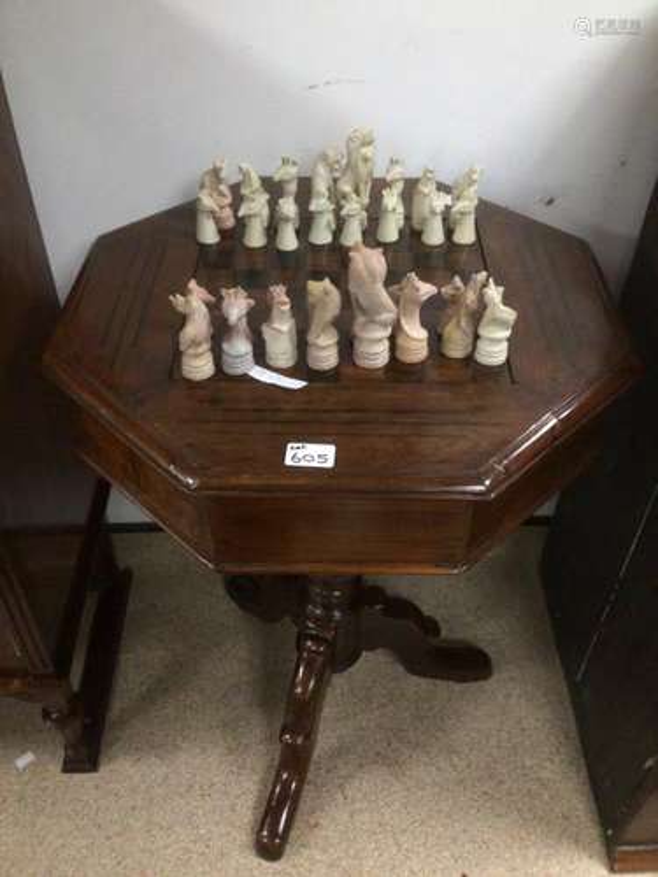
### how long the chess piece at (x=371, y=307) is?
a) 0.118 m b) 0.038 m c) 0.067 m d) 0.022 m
a

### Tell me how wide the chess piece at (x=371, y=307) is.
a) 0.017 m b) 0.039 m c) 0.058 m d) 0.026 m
b

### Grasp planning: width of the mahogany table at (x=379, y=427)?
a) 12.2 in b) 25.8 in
b

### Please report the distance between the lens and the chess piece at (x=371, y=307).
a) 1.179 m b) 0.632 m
a

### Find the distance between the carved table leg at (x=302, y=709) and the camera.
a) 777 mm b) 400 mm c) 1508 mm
c

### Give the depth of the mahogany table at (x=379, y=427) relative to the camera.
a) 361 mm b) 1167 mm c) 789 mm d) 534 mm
b

